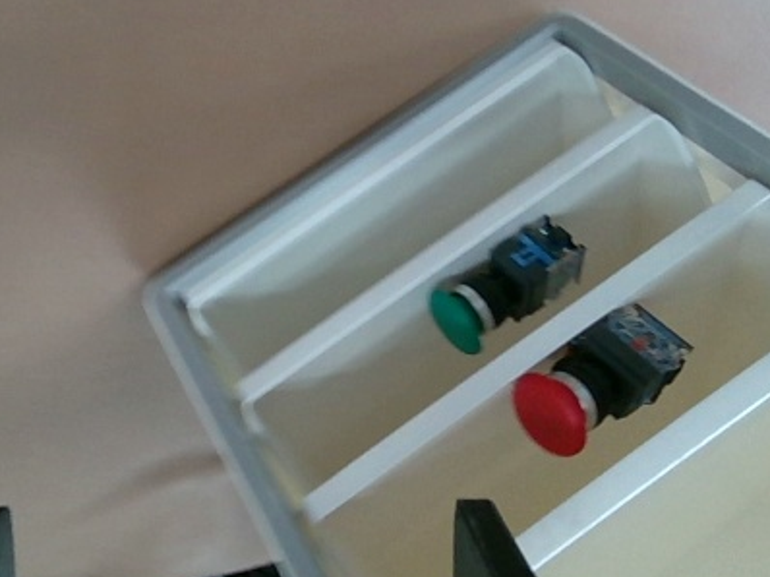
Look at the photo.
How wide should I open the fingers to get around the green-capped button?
0.036 m
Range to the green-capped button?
0.377 m
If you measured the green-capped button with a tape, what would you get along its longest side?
0.081 m
